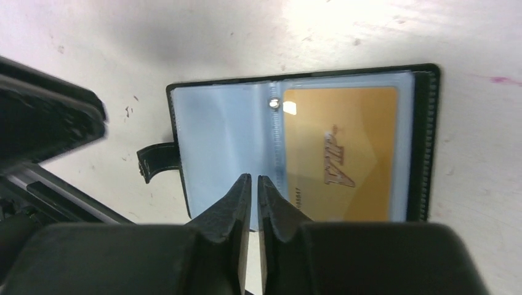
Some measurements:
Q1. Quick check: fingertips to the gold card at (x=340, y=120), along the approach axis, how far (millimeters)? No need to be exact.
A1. 13 mm

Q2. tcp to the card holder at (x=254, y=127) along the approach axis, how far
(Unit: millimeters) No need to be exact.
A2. 28 mm

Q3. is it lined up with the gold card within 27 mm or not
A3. No

